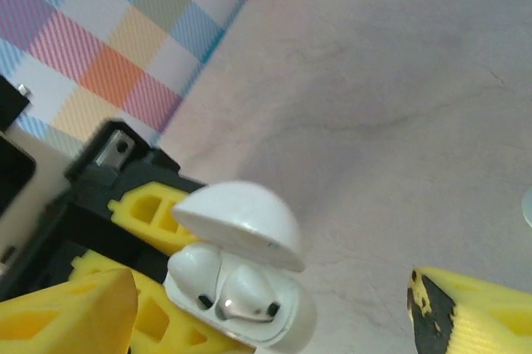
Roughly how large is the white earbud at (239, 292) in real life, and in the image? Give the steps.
Real size ≈ 1.5 cm
Edges: (220, 291), (275, 295)
Apparent size = sqrt((275 - 220)^2 + (295 - 291)^2) = 55 px
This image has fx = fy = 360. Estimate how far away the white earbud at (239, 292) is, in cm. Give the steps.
Distance = focal length * real size / apparent size = 360 * 1.5 / 55 = 9.8 cm
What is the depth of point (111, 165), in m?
0.163
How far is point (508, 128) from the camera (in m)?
0.302
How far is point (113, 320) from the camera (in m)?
0.081
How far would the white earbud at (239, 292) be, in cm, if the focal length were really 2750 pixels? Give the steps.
Distance = focal length * real size / apparent size = 2750 * 1.5 / 55 = 75.0 cm
